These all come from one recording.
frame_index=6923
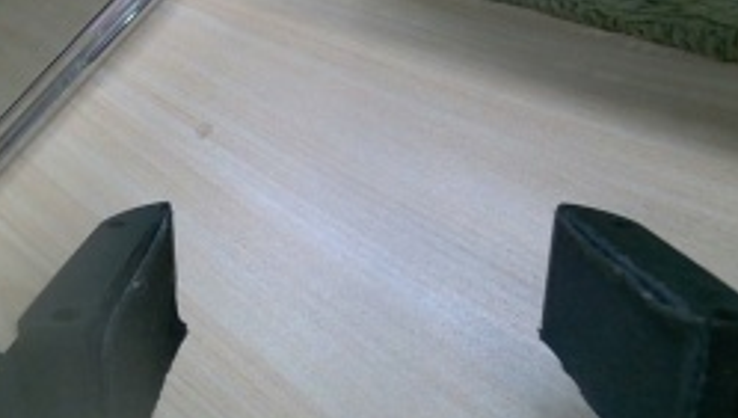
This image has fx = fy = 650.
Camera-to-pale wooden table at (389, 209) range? About 16.6 cm.
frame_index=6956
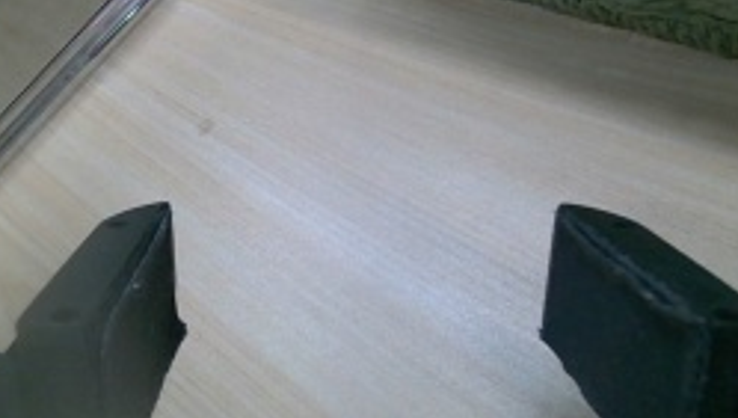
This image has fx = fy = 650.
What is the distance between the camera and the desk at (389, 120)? Roughly 17.9 cm from the viewpoint.
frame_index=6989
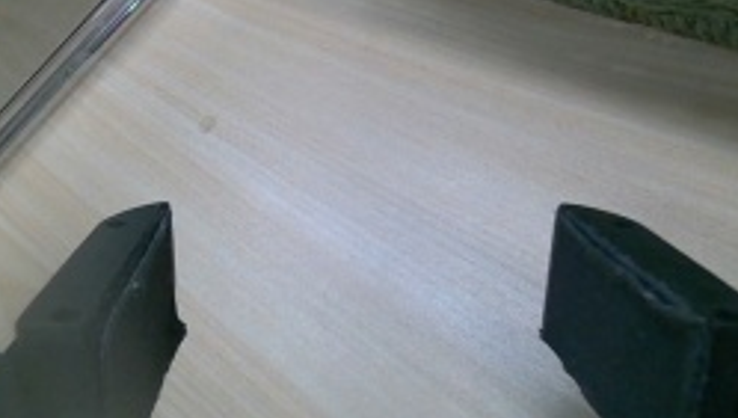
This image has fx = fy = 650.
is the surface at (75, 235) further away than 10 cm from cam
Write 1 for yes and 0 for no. 1
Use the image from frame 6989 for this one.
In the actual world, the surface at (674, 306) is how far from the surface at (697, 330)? approx 0.4 cm
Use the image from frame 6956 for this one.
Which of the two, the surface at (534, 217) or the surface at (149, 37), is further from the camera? The surface at (149, 37) lies farther out.
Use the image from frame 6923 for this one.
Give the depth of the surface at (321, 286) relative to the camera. Around 16.1 cm.
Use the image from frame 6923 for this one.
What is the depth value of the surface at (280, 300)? Looks like 16.2 cm.
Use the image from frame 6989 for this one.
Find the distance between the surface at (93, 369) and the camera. Maybe 6.7 cm.
